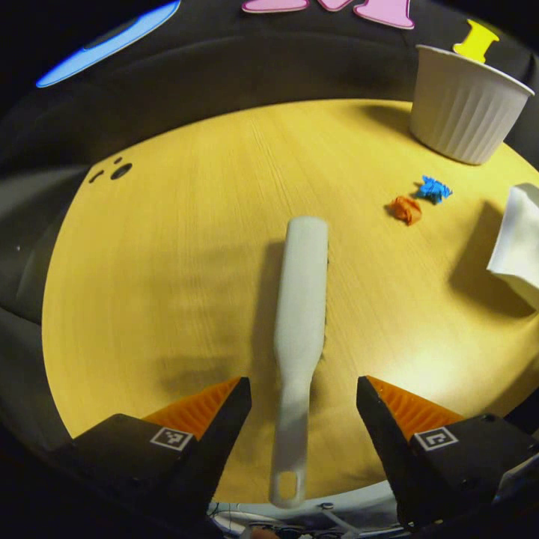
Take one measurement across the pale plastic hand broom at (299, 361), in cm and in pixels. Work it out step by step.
Real size ≈ 2.4 cm
Endpoints: (276, 360), (318, 363)
Apparent size = √((318 − 276)² + (363 − 360)²) = 42 px
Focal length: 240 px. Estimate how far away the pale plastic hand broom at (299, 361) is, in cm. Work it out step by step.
Distance from the camera = focal length × real size / apparent size = 240 × 2.4 / 42 = 13.7 cm
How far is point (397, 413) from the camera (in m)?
0.09
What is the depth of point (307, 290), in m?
0.15
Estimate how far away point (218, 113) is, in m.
0.35
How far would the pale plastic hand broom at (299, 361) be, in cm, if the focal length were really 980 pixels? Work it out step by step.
Distance from the camera = focal length × real size / apparent size = 980 × 2.4 / 42 = 56.0 cm
